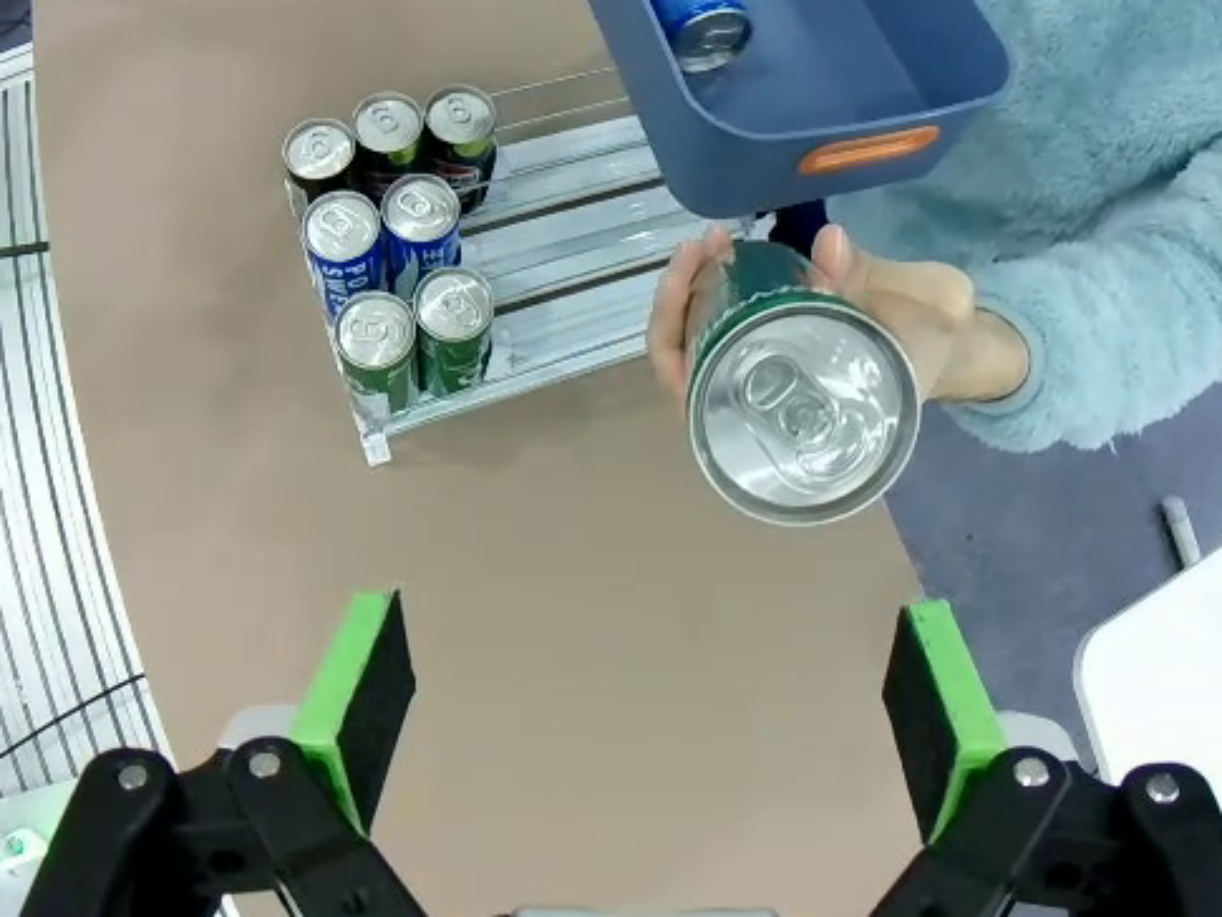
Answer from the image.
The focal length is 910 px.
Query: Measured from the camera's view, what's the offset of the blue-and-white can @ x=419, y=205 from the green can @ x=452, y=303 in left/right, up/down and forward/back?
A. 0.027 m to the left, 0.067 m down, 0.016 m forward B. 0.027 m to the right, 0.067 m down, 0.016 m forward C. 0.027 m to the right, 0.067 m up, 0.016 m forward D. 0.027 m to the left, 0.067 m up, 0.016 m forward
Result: D.
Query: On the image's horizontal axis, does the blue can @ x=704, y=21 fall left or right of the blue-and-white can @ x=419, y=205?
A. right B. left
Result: A.
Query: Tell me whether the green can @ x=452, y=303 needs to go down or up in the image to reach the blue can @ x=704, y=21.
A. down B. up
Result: B.
